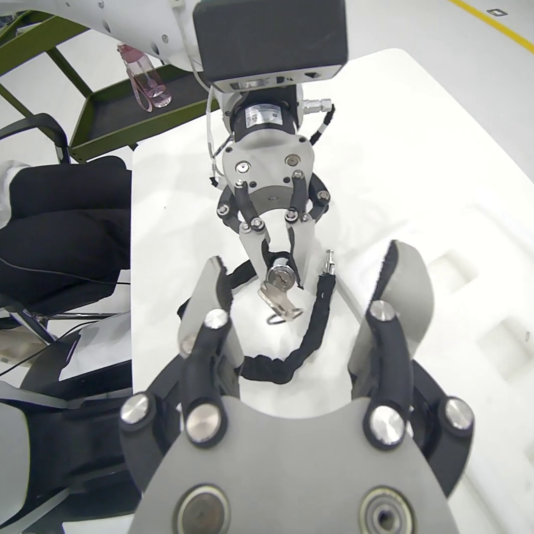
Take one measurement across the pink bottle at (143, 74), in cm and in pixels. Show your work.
Physical size ≈ 9.4 cm
Endpoints: (131, 81), (154, 68)
Apparent size = √((154 − 131)² + (81 − 68)²) = 26 px
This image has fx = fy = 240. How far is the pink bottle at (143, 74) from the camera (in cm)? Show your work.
Depth = focal length × physical size ÷ apparent size = 240 × 9.4 ÷ 26 = 86.8 cm
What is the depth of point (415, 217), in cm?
32.3
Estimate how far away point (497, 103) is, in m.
1.142
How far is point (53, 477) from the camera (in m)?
0.446
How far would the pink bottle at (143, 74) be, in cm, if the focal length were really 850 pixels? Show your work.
Depth = focal length × physical size ÷ apparent size = 850 × 9.4 ÷ 26 = 307.3 cm
